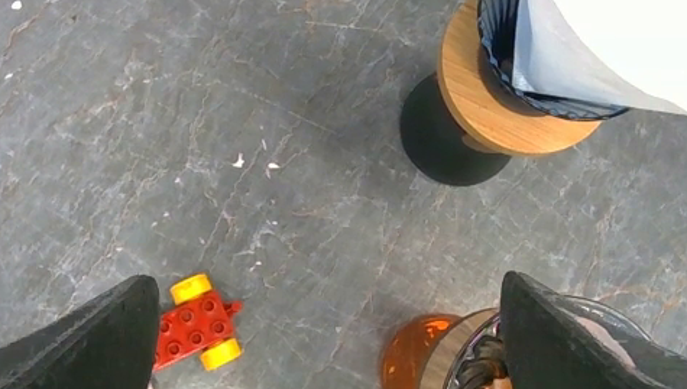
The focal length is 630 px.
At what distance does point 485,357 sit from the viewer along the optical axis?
11.65 inches

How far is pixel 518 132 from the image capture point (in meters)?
0.336

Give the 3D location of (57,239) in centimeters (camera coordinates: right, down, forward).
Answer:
(-20.3, 3.2, 43.8)

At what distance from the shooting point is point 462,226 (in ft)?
1.555

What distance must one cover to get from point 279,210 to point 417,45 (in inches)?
6.65

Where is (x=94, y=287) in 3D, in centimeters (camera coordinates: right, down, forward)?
(-17.5, 6.5, 43.6)

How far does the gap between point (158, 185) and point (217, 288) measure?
0.283 feet

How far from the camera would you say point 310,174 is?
467 mm

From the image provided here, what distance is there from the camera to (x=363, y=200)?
46.9cm

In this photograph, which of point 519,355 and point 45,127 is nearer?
point 519,355

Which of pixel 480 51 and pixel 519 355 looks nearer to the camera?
pixel 519 355

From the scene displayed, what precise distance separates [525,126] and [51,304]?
0.335m

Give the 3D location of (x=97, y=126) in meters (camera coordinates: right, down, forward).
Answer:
(-0.179, -0.049, 0.455)

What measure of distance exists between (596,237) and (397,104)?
186 millimetres

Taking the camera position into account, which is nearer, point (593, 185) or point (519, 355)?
point (519, 355)

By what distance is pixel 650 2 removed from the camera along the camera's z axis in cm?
25.4

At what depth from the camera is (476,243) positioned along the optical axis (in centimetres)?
47.3

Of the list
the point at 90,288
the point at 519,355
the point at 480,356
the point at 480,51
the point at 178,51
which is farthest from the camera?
the point at 178,51

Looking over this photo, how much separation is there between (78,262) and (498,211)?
310mm

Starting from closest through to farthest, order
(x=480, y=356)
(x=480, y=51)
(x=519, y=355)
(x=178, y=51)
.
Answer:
(x=519, y=355)
(x=480, y=356)
(x=480, y=51)
(x=178, y=51)

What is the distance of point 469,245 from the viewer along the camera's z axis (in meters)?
0.472

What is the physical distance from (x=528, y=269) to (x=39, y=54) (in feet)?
1.306

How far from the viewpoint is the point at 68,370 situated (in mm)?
96
